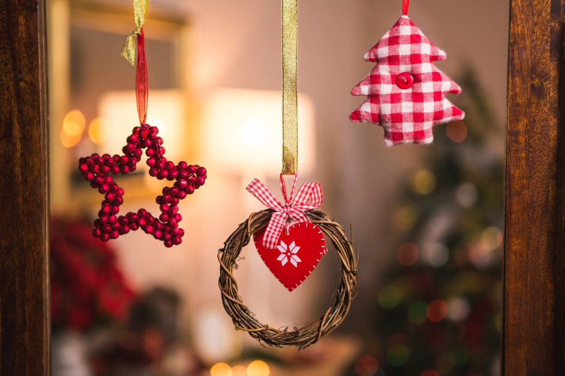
Would you say the point at (141, 280) sits under 150 cm away from the camera? Yes or no?
Yes.
How far would I have to move to get from the red and white checked bow at (287, 209) to the woven twig wreath at (285, 332) in a straight line? Use cm. Just the number.
9.0
Please estimate how far the red sheer ribbon at (141, 79) lies from the red beaded star ornament at (129, 164). Use cm. Just the number.
6.8
From the red felt heart ornament at (293, 253), how far is the point at (79, 235)? Use cm. Just the number.
20.0
How do the point at (79, 235) and the red felt heart ornament at (293, 253) compare, which is closer to the camera?
red felt heart ornament at (293, 253)
What is the depth value of the red and white checked bow at (287, 209)? Use cm. Just the number.
55.9
Find the distance between the woven twig wreath and the camera. Use cm. Just the number.
56.2
